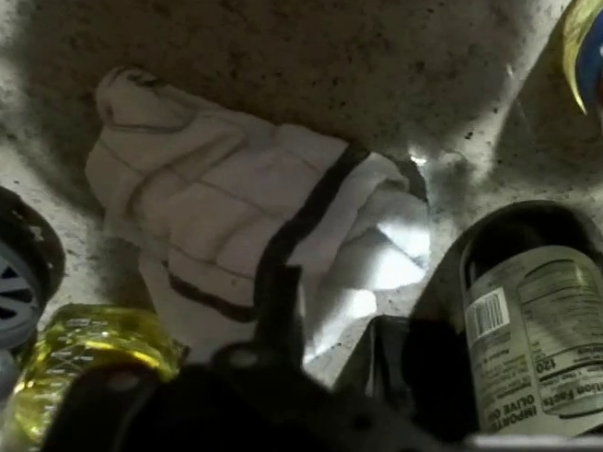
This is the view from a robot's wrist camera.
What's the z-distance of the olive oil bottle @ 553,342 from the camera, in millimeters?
approx. 305 mm
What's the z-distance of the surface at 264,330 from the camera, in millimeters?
approx. 130 mm
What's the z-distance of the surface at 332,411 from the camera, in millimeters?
approx. 94 mm
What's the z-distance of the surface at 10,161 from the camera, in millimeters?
approx. 379 mm
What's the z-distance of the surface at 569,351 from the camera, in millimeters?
approx. 300 mm
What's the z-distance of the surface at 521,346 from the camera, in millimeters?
approx. 314 mm
